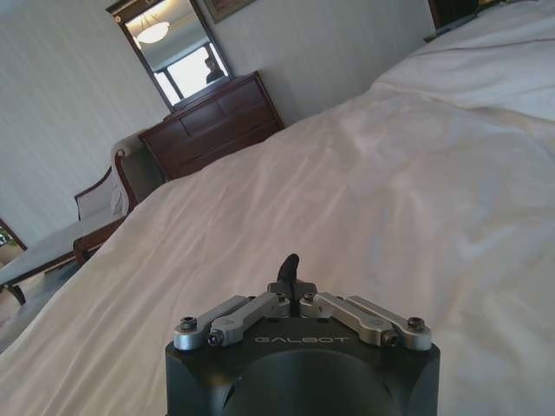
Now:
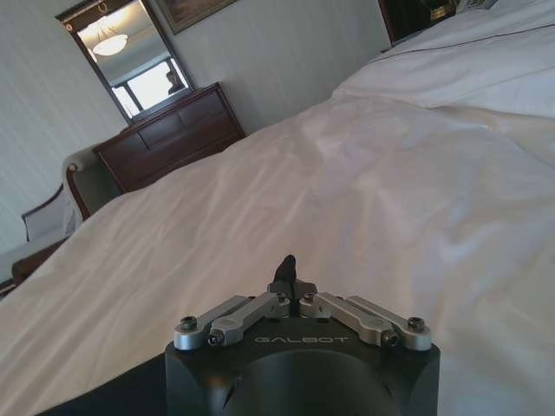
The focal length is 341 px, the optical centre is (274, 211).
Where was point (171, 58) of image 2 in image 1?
[210, 43]
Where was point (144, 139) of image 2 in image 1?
[185, 127]
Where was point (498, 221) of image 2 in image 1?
[513, 224]
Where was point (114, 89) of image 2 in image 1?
[156, 76]
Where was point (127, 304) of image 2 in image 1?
[188, 281]
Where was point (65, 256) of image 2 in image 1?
[124, 237]
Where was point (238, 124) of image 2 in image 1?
[275, 112]
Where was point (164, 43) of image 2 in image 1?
[205, 31]
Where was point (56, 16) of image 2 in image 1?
[107, 9]
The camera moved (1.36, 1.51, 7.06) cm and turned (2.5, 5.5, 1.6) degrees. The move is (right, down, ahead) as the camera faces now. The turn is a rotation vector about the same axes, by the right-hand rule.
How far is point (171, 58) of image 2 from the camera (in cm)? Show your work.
Match in image 1: (210, 43)
Lens distortion: small
With the camera's turn undone = (210, 43) rotated by (-2.5, -5.5, -1.6) degrees = (173, 60)
Parallax in x = 173 − 171 = 2 px, too small to triangulate
Depth ≈ 295.5 cm
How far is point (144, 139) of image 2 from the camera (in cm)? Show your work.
Match in image 1: (185, 127)
Lens distortion: small
With the camera's turn undone = (185, 127) rotated by (-2.5, -5.5, -1.6) degrees = (148, 143)
Parallax in x = 148 − 144 = 4 px, too small to triangulate
Depth ≈ 273.9 cm
